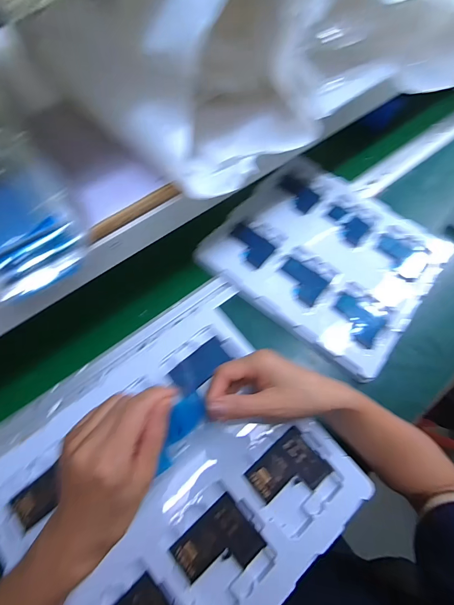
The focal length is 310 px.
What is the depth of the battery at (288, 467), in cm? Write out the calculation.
Edge pixels: (259, 496), (312, 449)
Physical size ≈ 7.7 cm
Apparent size = √((312 − 259)² + (496 − 449)²) = 71 px
Depth = focal length × physical size / apparent size = 310 × 7.7 / 71 = 33.6 cm
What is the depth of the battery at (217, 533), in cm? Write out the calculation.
Edge pixels: (247, 518), (186, 578)
Physical size ≈ 8.5 cm
Apparent size = √((247 − 186)² + (578 − 518)²) = 86 px
Depth = focal length × physical size / apparent size = 310 × 8.5 / 86 = 30.6 cm
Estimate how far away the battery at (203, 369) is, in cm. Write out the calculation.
Edge pixels: (174, 384), (222, 344)
Physical size ≈ 7.7 cm
Apparent size = √((222 − 174)² + (384 − 344)²) = 62 px
Depth = focal length × physical size / apparent size = 310 × 7.7 / 62 = 38.5 cm
